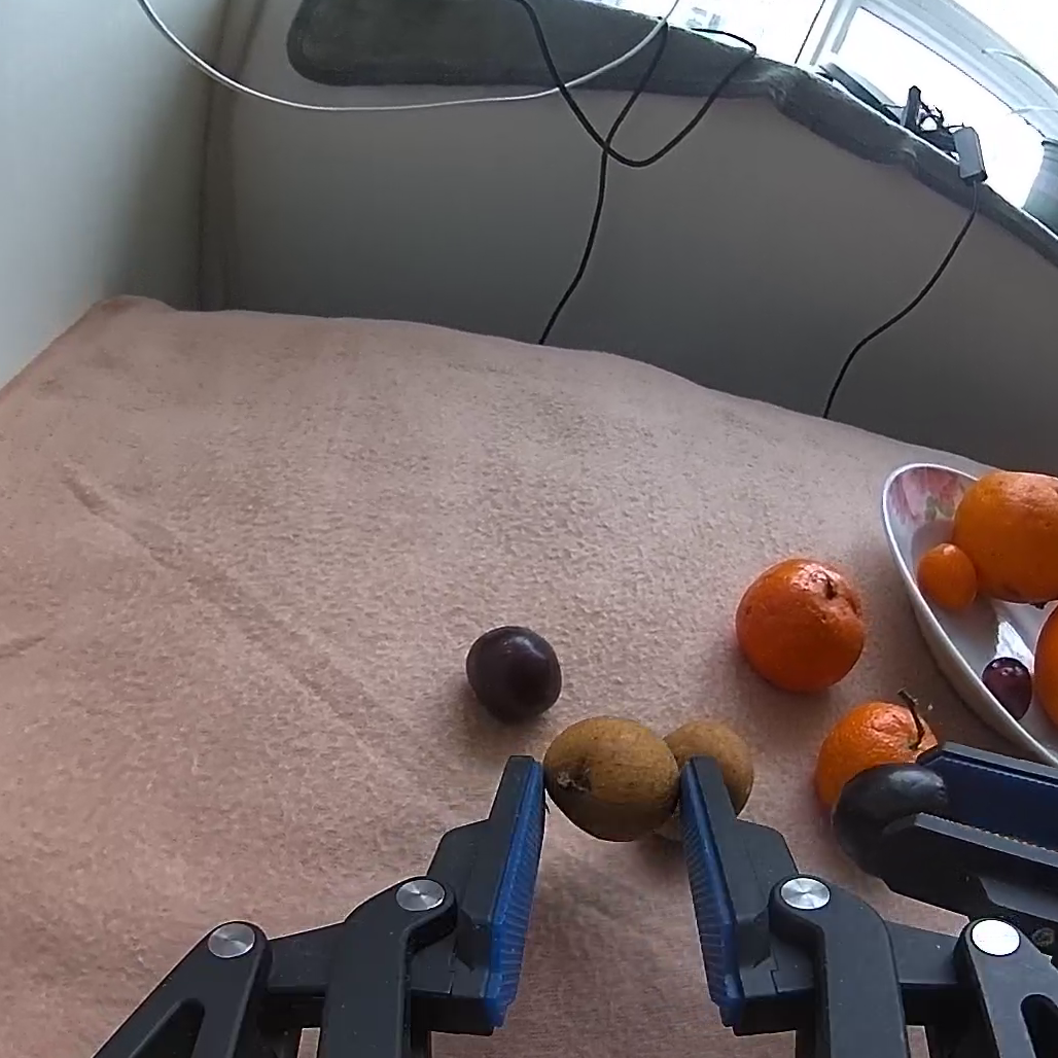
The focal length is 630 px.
Based on the photo, is the dark plum at (x=513, y=668) too wide to grip with fingers that open to 50 mm? Return a boolean.
False

Is the brown fruit at (x=610, y=775) skinnier than 10 mm? Return a boolean.
False

Seen from the wrist camera, is moving the brown fruit at (x=610, y=775) toward the pink cloth at (x=141, y=682) a move to the right or to the left?
Left

which way does the dark plum at (x=513, y=668) need to move to get to the pink cloth at (x=141, y=682)? left or right?
Left

